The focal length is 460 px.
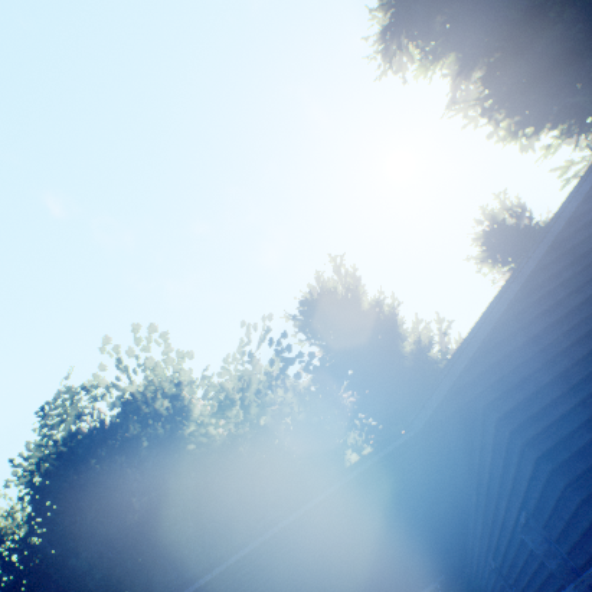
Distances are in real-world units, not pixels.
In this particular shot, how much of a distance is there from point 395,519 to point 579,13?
555 inches

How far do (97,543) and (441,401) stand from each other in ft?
74.7

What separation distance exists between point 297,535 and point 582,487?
3.74 metres

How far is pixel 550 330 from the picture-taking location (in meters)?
6.70

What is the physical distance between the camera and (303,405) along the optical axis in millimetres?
21052

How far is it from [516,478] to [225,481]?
2012 cm

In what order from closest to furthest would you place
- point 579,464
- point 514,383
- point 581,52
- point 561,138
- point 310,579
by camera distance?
point 579,464
point 514,383
point 310,579
point 581,52
point 561,138

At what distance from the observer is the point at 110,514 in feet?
71.6

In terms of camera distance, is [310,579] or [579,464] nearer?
[579,464]

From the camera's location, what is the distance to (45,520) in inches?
951

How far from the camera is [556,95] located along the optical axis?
49.4ft

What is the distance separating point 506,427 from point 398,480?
1868 millimetres

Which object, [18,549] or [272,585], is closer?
[272,585]

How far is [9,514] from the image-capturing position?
29111mm

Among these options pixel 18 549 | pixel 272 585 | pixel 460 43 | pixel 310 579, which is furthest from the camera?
pixel 18 549

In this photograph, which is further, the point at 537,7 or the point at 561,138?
the point at 561,138

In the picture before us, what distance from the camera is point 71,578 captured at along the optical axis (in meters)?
22.1

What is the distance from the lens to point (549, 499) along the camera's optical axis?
227 inches

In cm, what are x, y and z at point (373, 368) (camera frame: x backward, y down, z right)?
(-1945, 321, 341)

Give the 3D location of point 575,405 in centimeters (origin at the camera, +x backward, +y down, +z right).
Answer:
(-582, 149, 379)

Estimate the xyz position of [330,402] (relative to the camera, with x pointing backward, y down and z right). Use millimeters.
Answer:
(-20867, 5055, 1657)

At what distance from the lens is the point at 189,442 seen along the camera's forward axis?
1008 inches

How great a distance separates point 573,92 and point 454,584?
17.4 m
